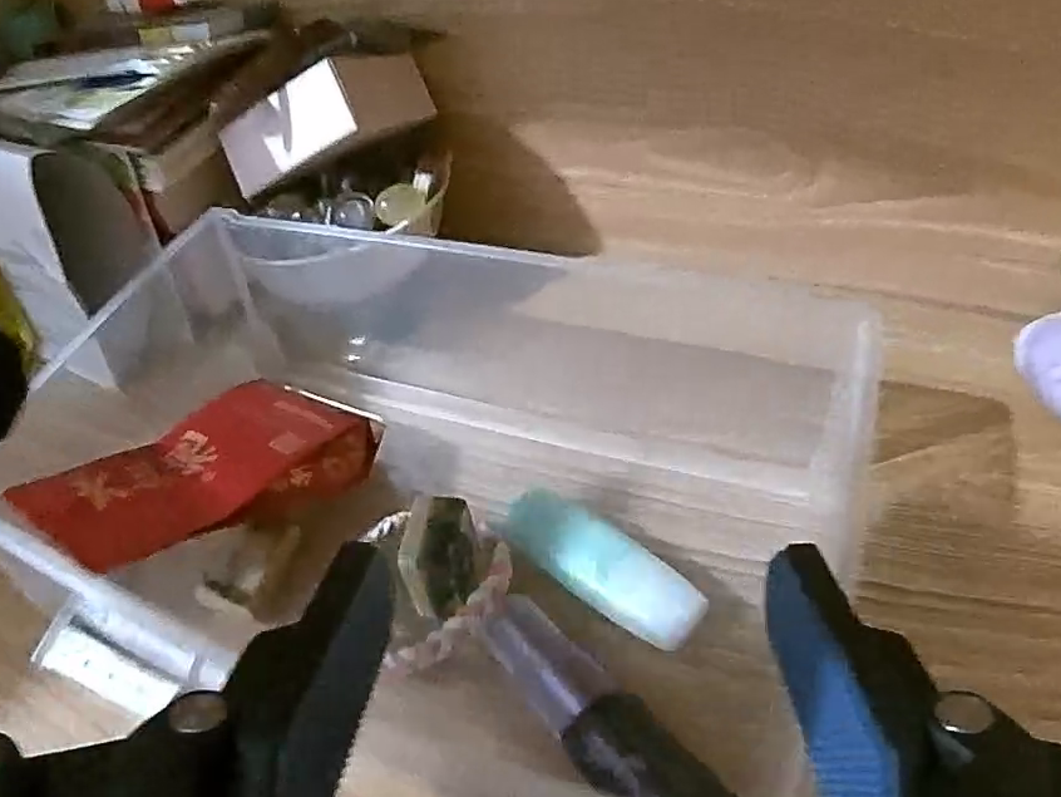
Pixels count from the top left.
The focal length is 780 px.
<question>If the mint tube tows the red envelope behind it, which way is the pair heading in the image, left or right?</question>
<answer>right</answer>
<question>If you cut the photo in half but wanted to keep the red envelope, which half would you keep, left or right?</question>
<answer>left</answer>
